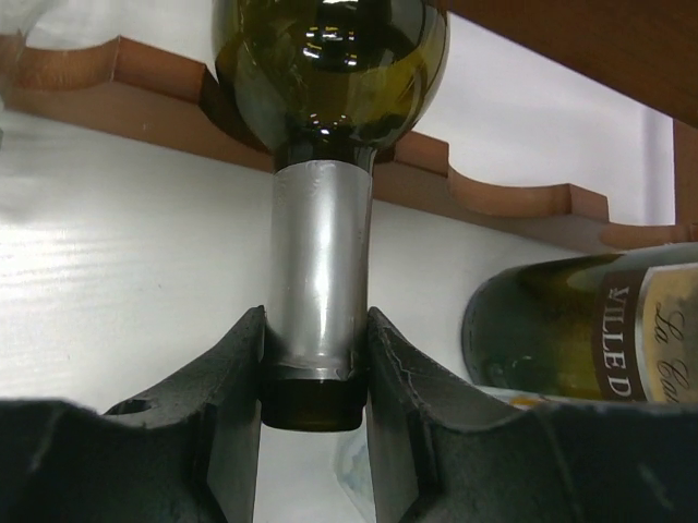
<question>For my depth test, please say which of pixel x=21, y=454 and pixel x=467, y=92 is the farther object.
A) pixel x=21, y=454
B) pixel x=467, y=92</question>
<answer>B)</answer>
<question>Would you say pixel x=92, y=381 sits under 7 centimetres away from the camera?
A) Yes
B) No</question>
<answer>B)</answer>
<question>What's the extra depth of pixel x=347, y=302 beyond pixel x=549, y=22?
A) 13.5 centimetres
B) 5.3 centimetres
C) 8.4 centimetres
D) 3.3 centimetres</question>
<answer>D)</answer>
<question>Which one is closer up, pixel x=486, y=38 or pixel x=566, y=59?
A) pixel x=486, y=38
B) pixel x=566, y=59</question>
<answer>B)</answer>
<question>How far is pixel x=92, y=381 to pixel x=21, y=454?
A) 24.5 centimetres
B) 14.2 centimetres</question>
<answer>B)</answer>
